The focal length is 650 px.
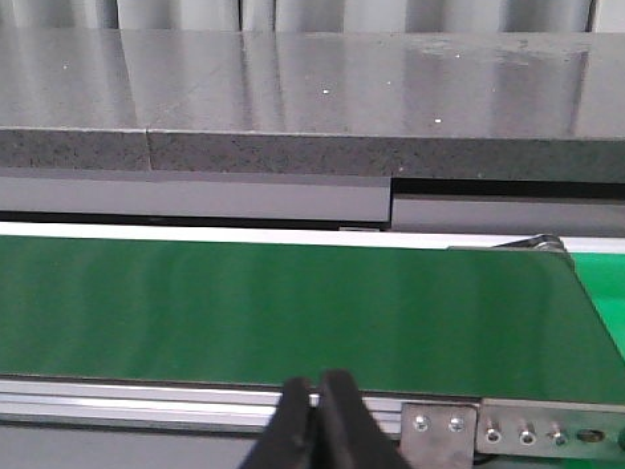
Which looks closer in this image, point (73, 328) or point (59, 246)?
point (73, 328)

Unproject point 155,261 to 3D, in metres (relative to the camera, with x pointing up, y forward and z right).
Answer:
(-0.017, 0.411, -0.098)

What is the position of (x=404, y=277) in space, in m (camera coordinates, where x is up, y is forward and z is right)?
(-0.025, 0.389, 0.055)

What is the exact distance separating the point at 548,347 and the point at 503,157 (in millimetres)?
274

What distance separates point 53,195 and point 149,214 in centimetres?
9.2

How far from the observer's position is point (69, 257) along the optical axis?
415 mm

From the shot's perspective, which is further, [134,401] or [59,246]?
[59,246]

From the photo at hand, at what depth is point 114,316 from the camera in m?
0.35

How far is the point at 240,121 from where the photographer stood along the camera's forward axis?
24.39 inches

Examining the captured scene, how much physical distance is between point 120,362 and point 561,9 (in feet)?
3.68

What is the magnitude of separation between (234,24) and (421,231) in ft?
2.49

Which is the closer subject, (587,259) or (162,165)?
(587,259)

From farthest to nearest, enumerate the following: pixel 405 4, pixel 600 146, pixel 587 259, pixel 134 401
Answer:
1. pixel 405 4
2. pixel 600 146
3. pixel 587 259
4. pixel 134 401

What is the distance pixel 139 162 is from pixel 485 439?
0.42m

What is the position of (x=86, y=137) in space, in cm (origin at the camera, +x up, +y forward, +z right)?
(8.7, 59.5, -20.4)

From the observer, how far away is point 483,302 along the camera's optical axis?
364mm

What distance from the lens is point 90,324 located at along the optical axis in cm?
34.5

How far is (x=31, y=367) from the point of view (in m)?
0.31

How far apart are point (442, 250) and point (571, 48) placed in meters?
0.70

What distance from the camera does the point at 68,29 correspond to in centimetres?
120.2

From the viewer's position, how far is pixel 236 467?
350 mm

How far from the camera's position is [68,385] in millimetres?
305

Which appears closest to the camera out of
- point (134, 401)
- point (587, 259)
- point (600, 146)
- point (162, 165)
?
point (134, 401)
